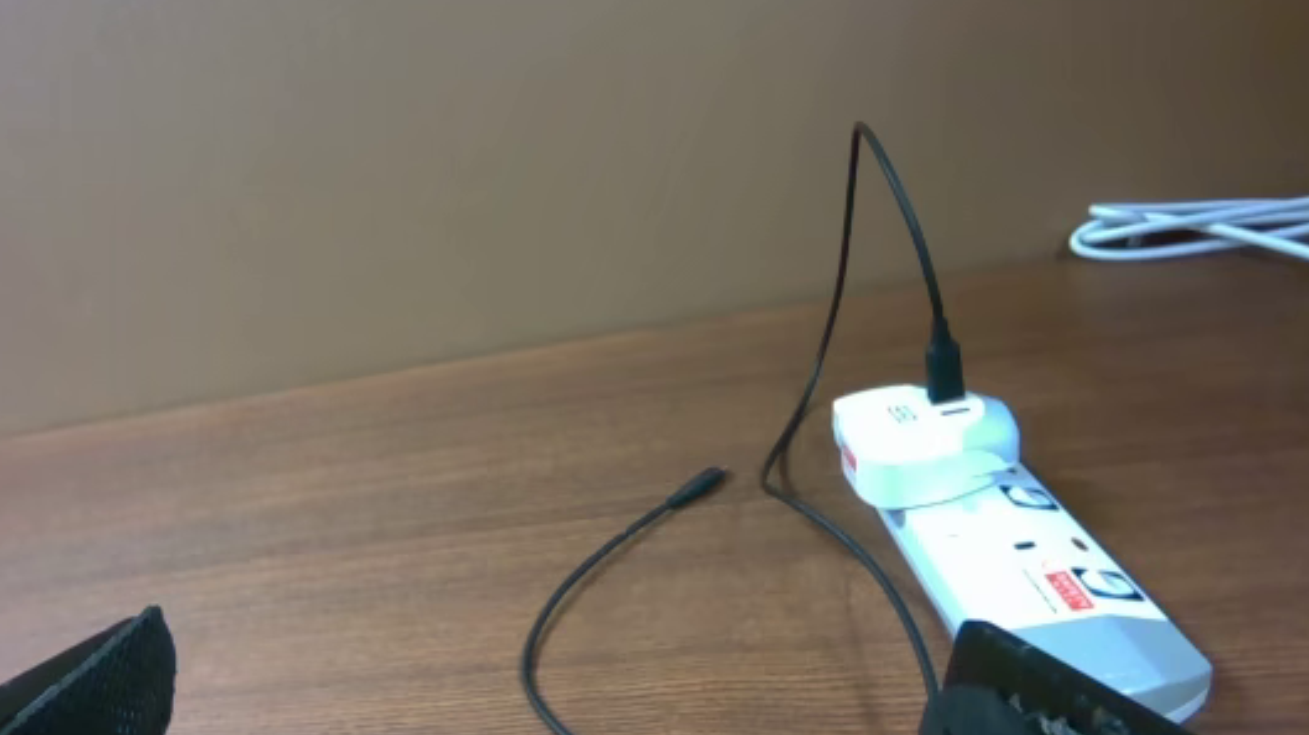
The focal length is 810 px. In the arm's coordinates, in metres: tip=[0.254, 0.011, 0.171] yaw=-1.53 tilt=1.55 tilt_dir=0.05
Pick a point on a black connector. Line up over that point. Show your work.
Black connector: at (944, 355)
Where the gripper would land: below the image
Offset right in the image: about 0.143 m
Offset up in the image: about 0.238 m
Image right, in the arm's axes = (cos(yaw), sin(yaw)) = (cos(-1.53), sin(-1.53)) = (0.041, -0.999)
Image up, in the arm's axes = (-sin(yaw), cos(yaw)) = (0.999, 0.041)
Move = offset right * image right + offset up * image up = 0.143 * (0.041, -0.999) + 0.238 * (0.999, 0.041) = (0.244, -0.133) m
Target = tip + move = (0.254, 0.011) + (0.244, -0.133) = (0.498, -0.122) m
Distance to move = sqrt(0.244^2 + (-0.133)^2) = 0.278 m
Lined up to begin with (within 0.02 m)? 0.278 >= 0.02, so no
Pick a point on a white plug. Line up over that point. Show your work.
White plug: at (926, 451)
Where the gripper would land: below the image
Offset right in the image: about 0.126 m
Offset up in the image: about 0.212 m
Image right, in the arm's axes = (cos(yaw), sin(yaw)) = (cos(-1.53), sin(-1.53)) = (0.041, -0.999)
Image up, in the arm's axes = (-sin(yaw), cos(yaw)) = (0.999, 0.041)
Move = offset right * image right + offset up * image up = 0.126 * (0.041, -0.999) + 0.212 * (0.999, 0.041) = (0.217, -0.117) m
Target = tip + move = (0.254, 0.011) + (0.217, -0.117) = (0.471, -0.106) m
Distance to move = sqrt(0.217^2 + (-0.117)^2) = 0.247 m
Lined up to begin with (within 0.02 m)? 0.247 >= 0.02, so no
